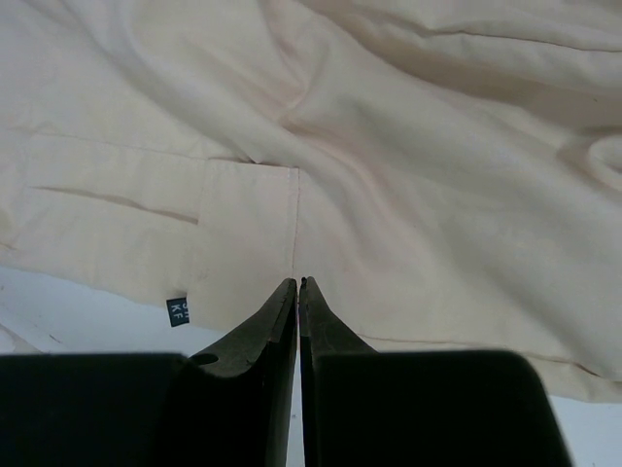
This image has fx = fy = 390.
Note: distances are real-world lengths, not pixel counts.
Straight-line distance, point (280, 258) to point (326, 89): 10.0 centimeters.
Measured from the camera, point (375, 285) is 22.9 centimeters away.
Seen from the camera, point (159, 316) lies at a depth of 26.7 centimeters.
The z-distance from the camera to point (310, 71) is 20.0 centimeters.
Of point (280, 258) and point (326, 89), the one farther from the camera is point (280, 258).
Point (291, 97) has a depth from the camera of 20.3 centimeters.
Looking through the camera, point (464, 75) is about 18.3 centimeters away.
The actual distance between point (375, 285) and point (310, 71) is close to 12.5 centimeters.
